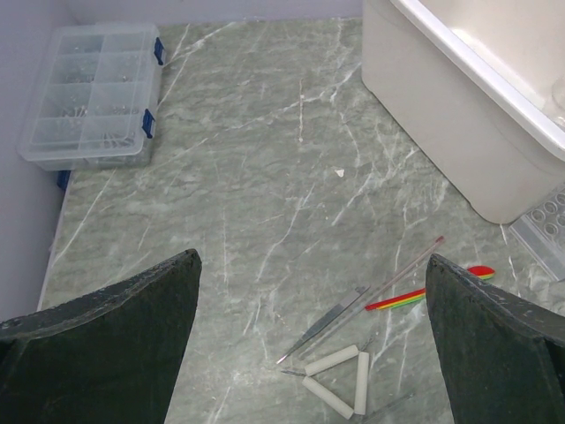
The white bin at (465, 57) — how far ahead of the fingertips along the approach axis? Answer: 0.206 metres
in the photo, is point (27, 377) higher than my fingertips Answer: no
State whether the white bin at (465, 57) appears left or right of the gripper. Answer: right
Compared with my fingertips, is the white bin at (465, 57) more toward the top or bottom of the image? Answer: top
